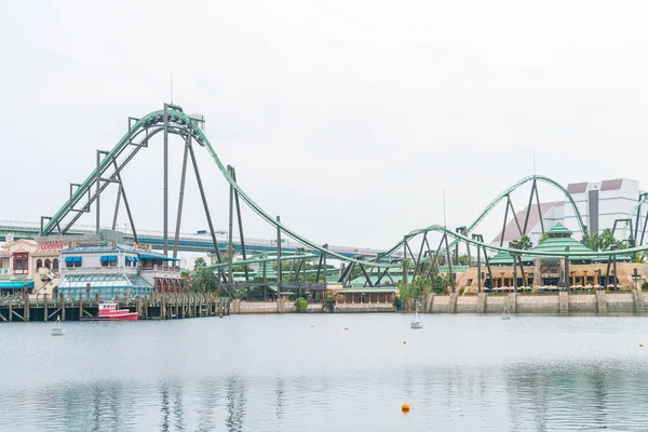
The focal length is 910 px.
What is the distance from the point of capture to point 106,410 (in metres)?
39.9

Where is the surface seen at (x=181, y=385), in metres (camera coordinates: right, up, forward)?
(-7.62, -9.07, 48.69)

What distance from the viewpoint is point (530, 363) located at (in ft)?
195

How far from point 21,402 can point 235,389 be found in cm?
1056

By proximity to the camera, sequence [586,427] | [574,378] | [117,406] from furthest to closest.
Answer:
[574,378], [117,406], [586,427]

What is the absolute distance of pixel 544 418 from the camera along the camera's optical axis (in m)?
36.8

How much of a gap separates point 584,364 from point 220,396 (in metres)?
25.9

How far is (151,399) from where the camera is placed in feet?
142

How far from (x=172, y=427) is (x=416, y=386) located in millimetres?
15983

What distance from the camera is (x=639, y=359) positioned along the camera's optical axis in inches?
2434

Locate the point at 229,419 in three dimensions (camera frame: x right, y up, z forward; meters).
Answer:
(-3.88, -8.36, 37.25)

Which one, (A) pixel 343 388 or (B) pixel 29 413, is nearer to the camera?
(B) pixel 29 413

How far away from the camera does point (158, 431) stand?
34.9 m

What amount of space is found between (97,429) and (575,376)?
27.7 m

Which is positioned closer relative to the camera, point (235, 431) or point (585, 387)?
point (235, 431)

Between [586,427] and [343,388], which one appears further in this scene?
[343,388]

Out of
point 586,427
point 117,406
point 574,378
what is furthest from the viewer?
point 574,378

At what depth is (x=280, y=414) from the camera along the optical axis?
127 feet

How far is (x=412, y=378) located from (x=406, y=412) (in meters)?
12.5

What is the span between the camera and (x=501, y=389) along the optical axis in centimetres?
4575

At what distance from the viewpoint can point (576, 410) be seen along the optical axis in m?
38.4

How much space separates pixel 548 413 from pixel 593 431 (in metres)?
4.52

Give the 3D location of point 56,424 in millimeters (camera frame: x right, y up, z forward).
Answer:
(-10690, -8358, 36281)
